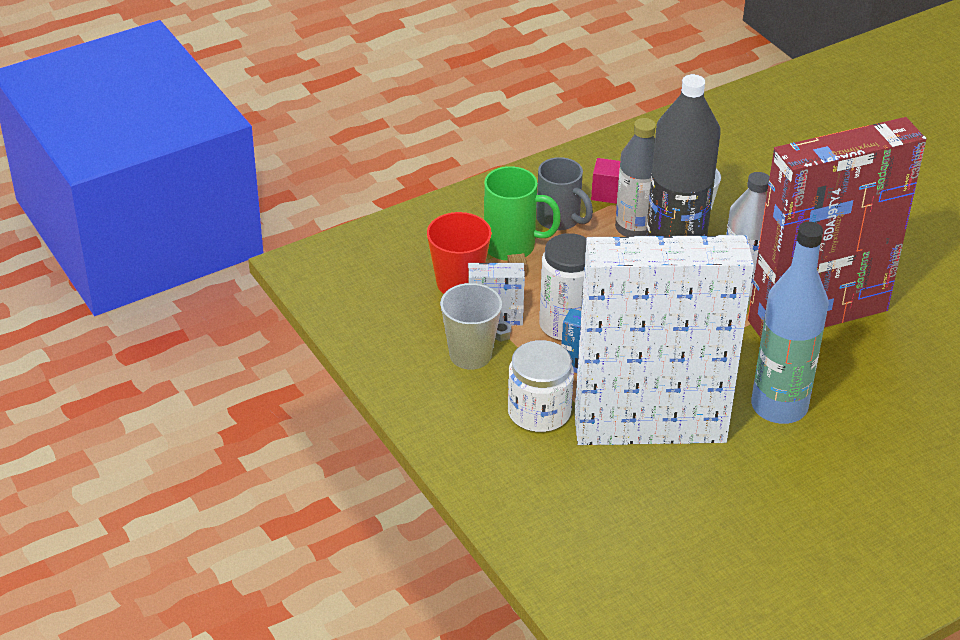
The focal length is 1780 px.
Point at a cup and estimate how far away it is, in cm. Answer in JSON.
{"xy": [471, 323], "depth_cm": 235.2}
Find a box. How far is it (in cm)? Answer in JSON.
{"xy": [660, 338], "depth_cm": 219.7}
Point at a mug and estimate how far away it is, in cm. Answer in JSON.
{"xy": [514, 211], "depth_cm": 253.0}
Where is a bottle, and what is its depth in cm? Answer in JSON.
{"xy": [635, 180], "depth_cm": 256.0}
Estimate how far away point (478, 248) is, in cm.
246.5
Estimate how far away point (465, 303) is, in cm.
242.5
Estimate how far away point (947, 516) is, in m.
2.239
